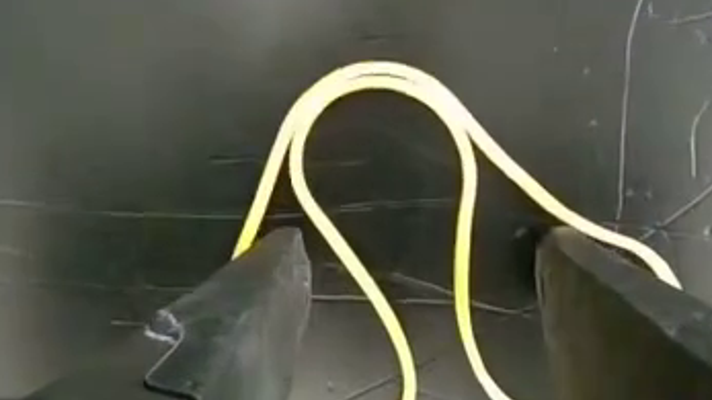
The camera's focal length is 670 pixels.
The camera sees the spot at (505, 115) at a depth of 4.3 inches.
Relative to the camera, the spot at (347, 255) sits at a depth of 4.3 inches.
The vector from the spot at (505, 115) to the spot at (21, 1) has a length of 3.2 inches.
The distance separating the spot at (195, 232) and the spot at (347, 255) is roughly 1.0 inches.
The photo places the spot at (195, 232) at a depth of 4.3 inches.
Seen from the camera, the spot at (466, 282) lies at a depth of 4.4 inches.
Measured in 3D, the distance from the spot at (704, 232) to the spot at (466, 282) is 1.6 inches.
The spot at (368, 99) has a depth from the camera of 4.2 inches.
